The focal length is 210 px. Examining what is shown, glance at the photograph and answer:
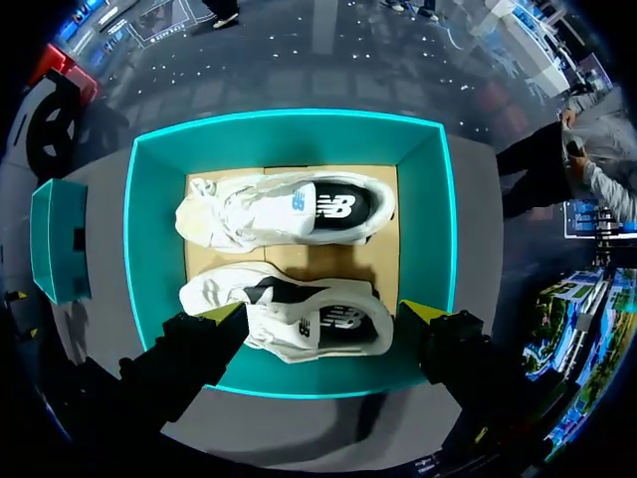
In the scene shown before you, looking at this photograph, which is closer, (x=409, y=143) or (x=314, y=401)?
(x=409, y=143)

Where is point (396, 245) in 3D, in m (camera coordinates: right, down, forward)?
(0.117, 0.026, 0.323)

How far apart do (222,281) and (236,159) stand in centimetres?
16.9

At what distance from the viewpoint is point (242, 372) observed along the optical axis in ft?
0.663

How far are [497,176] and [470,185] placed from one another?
10.6cm

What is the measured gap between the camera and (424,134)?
0.685 ft

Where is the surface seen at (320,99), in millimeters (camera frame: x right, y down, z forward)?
(-4, -237, 333)

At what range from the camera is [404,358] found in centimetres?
22.9

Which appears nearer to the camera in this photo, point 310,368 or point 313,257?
point 310,368

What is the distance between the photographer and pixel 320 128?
20.9cm

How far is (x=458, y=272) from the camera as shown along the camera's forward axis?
336mm

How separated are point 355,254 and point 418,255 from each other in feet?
0.316

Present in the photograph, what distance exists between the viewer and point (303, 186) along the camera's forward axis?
21.1 centimetres

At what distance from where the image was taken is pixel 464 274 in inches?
13.28

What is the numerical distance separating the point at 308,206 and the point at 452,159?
31.6cm

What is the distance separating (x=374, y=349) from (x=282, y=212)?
179 millimetres

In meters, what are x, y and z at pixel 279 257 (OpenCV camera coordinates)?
(-0.066, 0.042, 0.310)

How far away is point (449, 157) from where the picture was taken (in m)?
0.188

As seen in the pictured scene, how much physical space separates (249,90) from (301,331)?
40.8 centimetres

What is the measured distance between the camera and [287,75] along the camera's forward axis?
327mm

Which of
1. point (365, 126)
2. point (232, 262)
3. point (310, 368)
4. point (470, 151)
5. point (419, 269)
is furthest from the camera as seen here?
point (470, 151)

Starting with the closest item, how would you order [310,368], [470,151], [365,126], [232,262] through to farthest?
[365,126] < [310,368] < [232,262] < [470,151]
